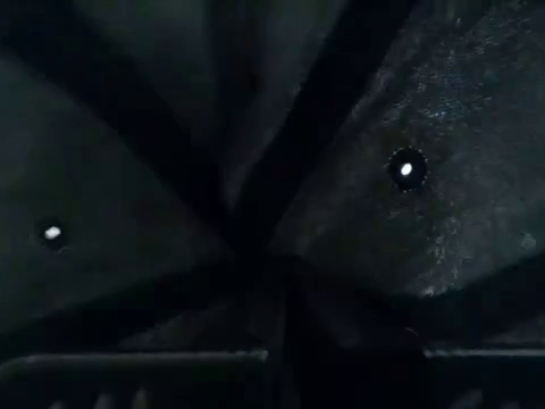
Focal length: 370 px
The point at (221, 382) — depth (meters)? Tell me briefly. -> From where the picture was taken, the point at (221, 382) is about 0.03 m away.
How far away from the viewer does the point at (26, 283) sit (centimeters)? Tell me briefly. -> Seen from the camera, the point at (26, 283) lies at a depth of 9 cm.
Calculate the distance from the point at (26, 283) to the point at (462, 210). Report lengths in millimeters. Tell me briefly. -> Measured in 3D, the distance from the point at (26, 283) to the point at (462, 210) is 112 mm.
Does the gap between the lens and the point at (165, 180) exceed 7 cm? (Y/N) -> Y.
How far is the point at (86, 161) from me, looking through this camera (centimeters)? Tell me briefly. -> From where the picture was taken, the point at (86, 161) is about 9 cm away.
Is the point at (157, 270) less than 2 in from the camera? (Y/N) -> N.
